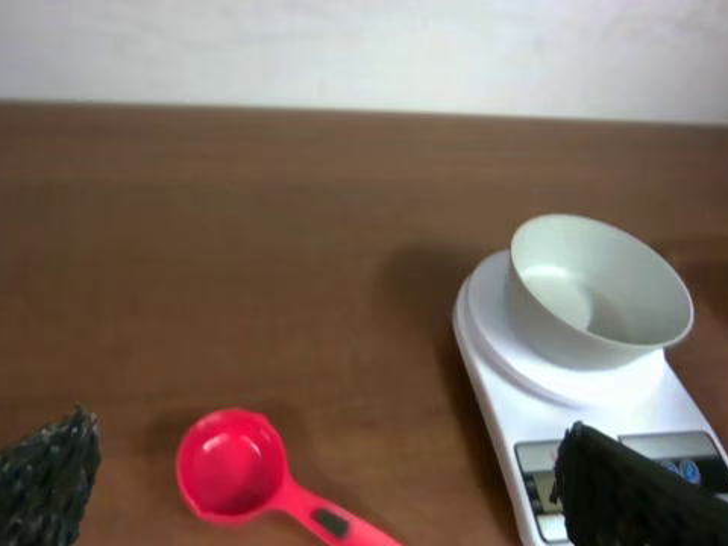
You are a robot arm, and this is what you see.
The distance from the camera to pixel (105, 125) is 51.4 cm.
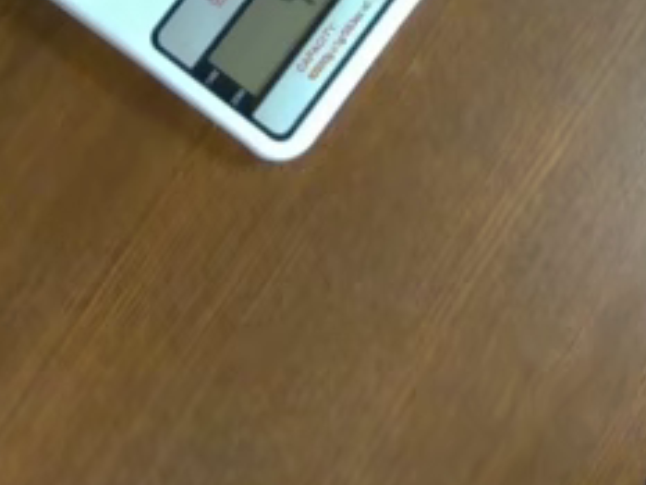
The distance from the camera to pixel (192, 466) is 29.9 cm.
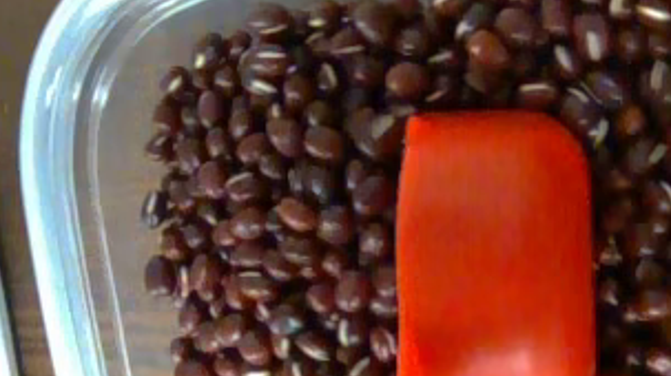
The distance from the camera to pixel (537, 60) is 11.4 cm.
